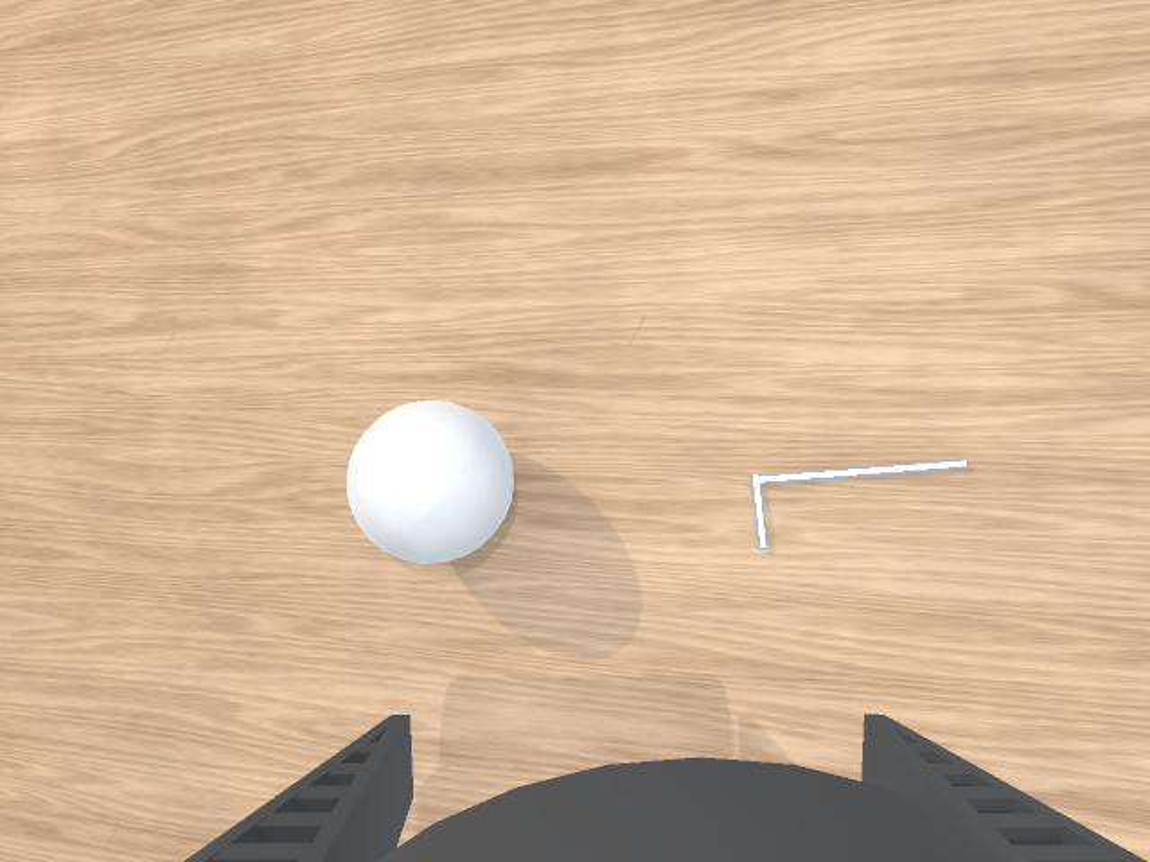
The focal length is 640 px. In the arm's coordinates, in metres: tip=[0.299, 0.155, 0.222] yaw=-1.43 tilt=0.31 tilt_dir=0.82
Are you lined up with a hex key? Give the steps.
Hex key: at (836, 474)
Going straight down, the gripper lands at: (680, 622)
Offset right in the picture ≈ 0.055 m
Offset up in the picture ≈ 0.052 m
Picture right, in the arm's axes = (cos(yaw), sin(yaw)) = (cos(-1.43), sin(-1.43)) = (0.140, -0.990)
Picture up, in the arm's axes = (-sin(yaw), cos(yaw)) = (0.990, 0.140)
Move = offset right × picture right + offset up × picture up = 0.055 × (0.140, -0.990) + 0.052 × (0.990, 0.140) = (0.059, -0.047) m
Target = tip + move = (0.299, 0.155) + (0.059, -0.047) = (0.358, 0.108) m
Length of the move = √(0.059² + (-0.047)²) = 0.075 m
Lined up (within 0.02 m)? 0.075 ≥ 0.02, so no
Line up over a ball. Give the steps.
Ball: at (430, 482)
Going straight down, the gripper lands at: (680, 622)
Offset right in the picture ≈ -0.072 m
Offset up in the picture ≈ 0.049 m
Picture right, in the arm's axes = (cos(yaw), sin(yaw)) = (cos(-1.43), sin(-1.43)) = (0.140, -0.990)
Picture up, in the arm's axes = (-sin(yaw), cos(yaw)) = (0.990, 0.140)
Move = offset right × picture right + offset up × picture up = -0.072 × (0.140, -0.990) + 0.049 × (0.990, 0.140) = (0.038, 0.078) m
Target = tip + move = (0.299, 0.155) + (0.038, 0.078) = (0.337, 0.233) m
Length of the move = √(0.038² + 0.078²) = 0.087 m
Lined up to begin with (within 0.02 m)? 0.087 ≥ 0.02, so no
